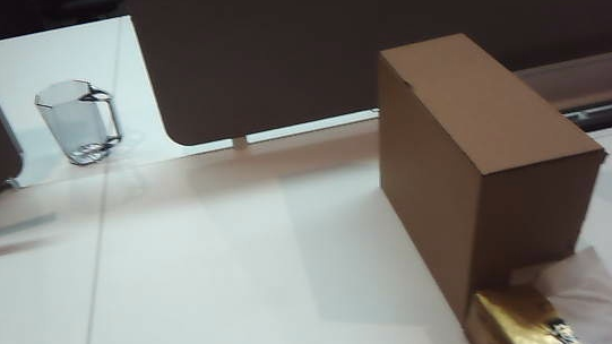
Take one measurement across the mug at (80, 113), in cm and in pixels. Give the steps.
Actual span ~ 12.2 cm
Edges: (62, 82), (105, 156)
Span in pixels = sqrt((105 - 62)**2 + (156 - 82)**2) = 86 px
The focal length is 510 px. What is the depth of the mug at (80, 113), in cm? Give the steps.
Depth = focal length * actual span / span in pixels = 510 * 12.2 / 86 = 72.3 cm
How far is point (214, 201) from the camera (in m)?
0.68
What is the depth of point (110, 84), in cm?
101.5
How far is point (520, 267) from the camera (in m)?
0.43
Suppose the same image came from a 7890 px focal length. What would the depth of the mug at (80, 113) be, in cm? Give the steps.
Depth = focal length * actual span / span in pixels = 7890 * 12.2 / 86 = 1119.3 cm
